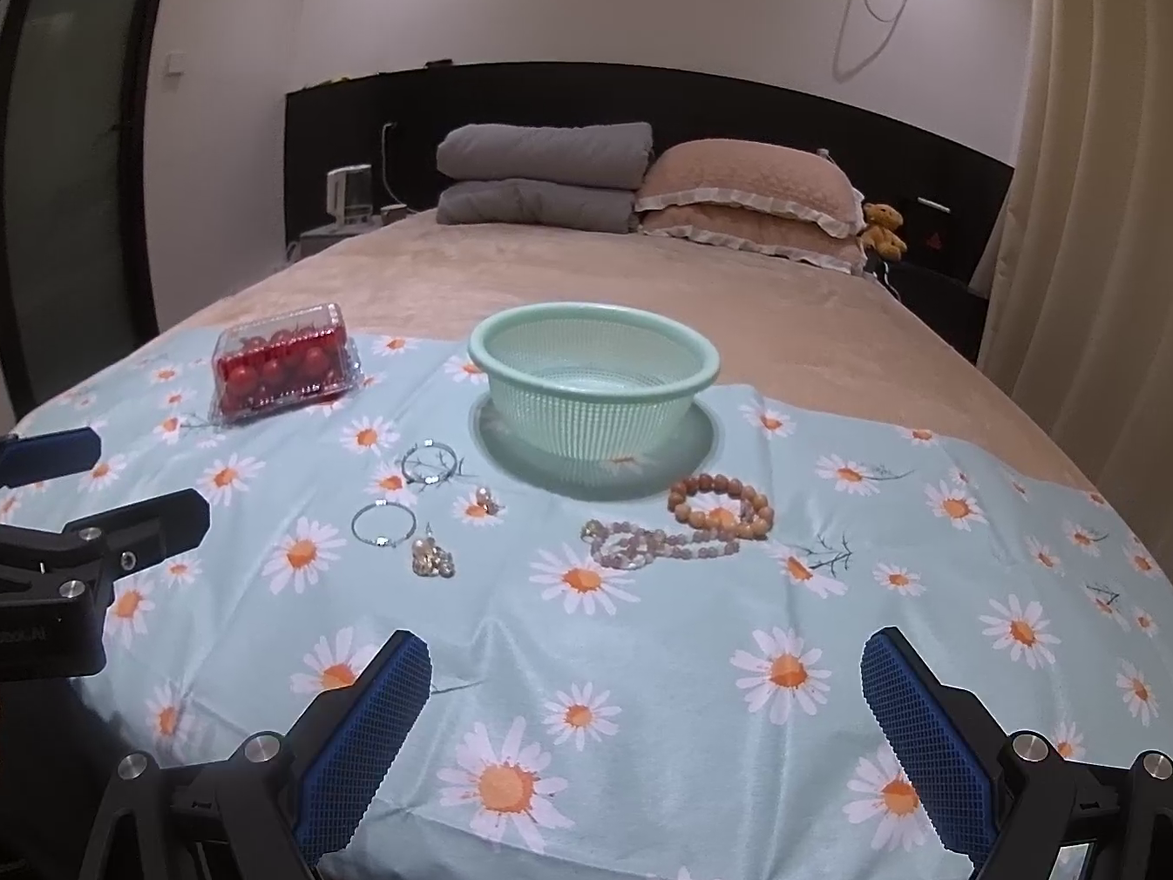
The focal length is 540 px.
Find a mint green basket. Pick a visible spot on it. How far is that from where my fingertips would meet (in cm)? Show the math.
Where the fingertips would meet: at (643, 632), depth: about 12.9 cm
Mint green basket: at (541, 351), depth: about 50.9 cm
Ahead = object depth - fingertip depth = 50.9 - 12.9 = 38.0 cm
Right of the fingertips: about -9.6 cm
Down from the fingertips: about -16.7 cm
Total distance = sqrt(ahead^2 + right^2 + down^2) = sqrt(38.0^2 + (-9.6)^2 + (-16.7)^2) = 42.6 cm
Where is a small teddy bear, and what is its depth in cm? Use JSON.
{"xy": [880, 233], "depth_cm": 158.1}
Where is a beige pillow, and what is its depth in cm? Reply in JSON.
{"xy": [715, 170], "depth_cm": 135.5}
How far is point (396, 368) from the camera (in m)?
0.516
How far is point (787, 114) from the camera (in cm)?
149.2
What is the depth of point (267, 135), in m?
1.512
